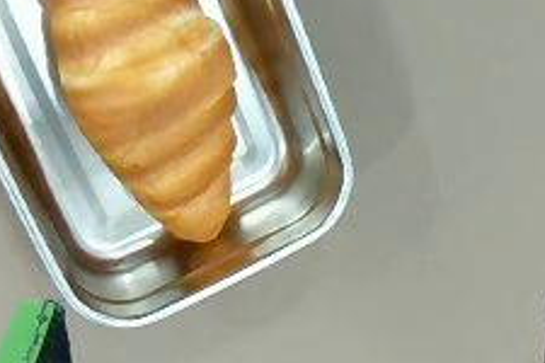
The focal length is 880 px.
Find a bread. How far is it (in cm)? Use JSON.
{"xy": [144, 64], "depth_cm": 32.8}
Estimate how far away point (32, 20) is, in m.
0.35
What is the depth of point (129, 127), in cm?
33.4
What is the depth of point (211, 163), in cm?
35.5
